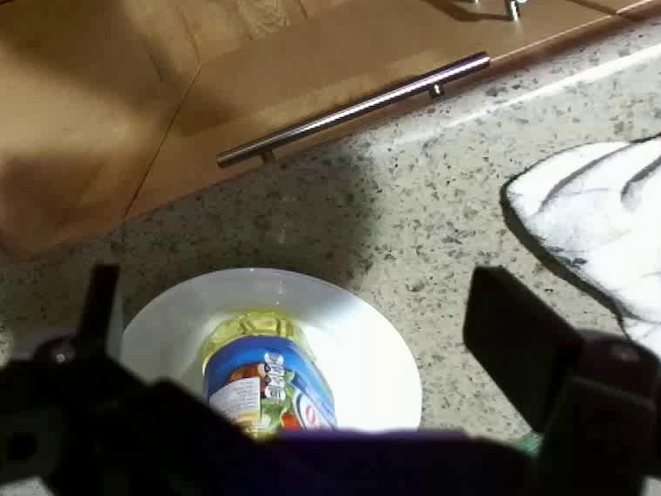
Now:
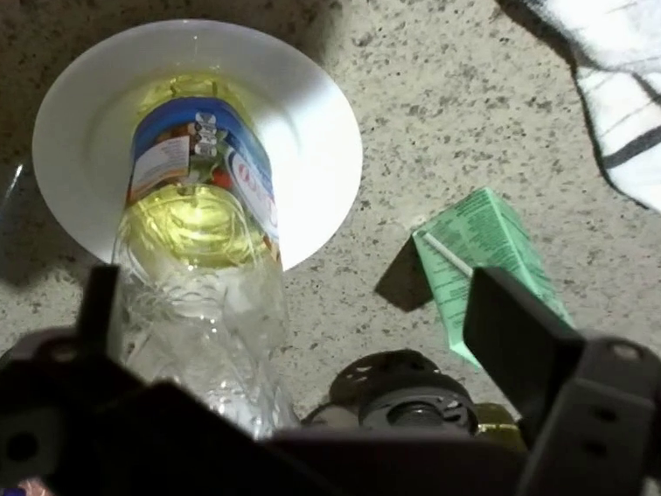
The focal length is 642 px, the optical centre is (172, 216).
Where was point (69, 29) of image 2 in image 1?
[151, 269]
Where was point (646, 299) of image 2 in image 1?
out of view
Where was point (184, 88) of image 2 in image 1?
[253, 326]
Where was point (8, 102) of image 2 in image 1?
hidden
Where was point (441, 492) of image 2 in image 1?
on the gripper
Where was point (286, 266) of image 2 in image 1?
hidden
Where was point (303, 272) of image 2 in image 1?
out of view
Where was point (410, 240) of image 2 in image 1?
hidden
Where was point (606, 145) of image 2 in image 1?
out of view
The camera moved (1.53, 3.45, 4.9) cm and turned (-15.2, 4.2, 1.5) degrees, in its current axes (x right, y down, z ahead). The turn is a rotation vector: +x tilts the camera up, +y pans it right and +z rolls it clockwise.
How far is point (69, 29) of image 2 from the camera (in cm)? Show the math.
Match in image 1: (151, 269)
Lens distortion: small
Without the rotation = (151, 269) rotated by (15.2, -4.2, -1.5) degrees = (102, 98)
Shift in y = 98 − 29 = 69 px
Pixels from centre = 98 − 216 = -118 px
Depth = (focal length × move down − pixels from centre × move ahead) / shift = (642 × 3.45 − (-118) × 4.9) / 69 = (2214.9 − (-578.2)) / 69 = 2793.1 / 69 = 40.5 cm
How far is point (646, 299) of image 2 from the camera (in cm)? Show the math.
Match in image 1: out of view, so can't triangulate
Estimated depth ≈ 52.1 cm
